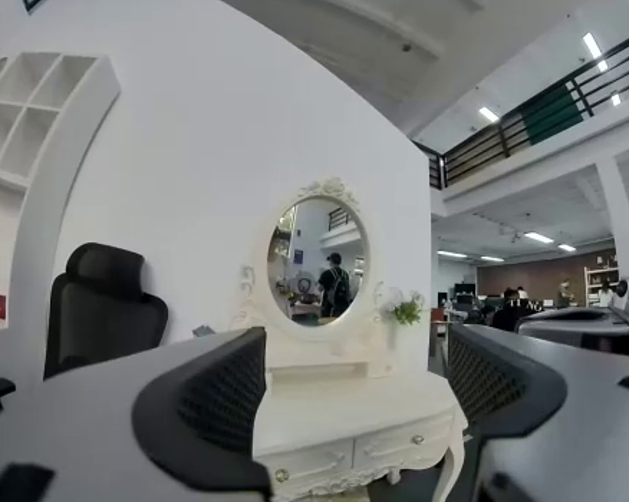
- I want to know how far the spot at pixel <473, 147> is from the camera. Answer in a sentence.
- Measured from the camera, the spot at pixel <473, 147> is 264.0 cm away.
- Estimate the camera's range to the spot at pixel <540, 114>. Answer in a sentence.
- From the look of it, the spot at pixel <540, 114> is 152.2 cm from the camera.
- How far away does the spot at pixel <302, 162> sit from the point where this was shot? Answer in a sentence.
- The picture puts the spot at pixel <302, 162> at a depth of 98.8 cm.
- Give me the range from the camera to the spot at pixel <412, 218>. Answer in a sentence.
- The depth at the spot at pixel <412, 218> is 114.1 cm.
